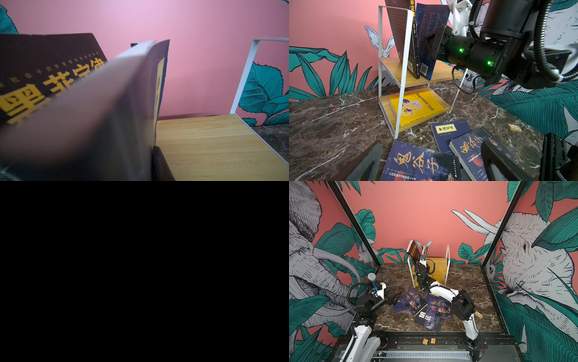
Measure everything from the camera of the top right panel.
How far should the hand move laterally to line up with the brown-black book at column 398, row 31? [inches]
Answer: Left by 3.3 in.
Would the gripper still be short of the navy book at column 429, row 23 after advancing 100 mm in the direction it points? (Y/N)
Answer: Y.
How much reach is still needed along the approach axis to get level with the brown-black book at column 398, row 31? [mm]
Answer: 253 mm.
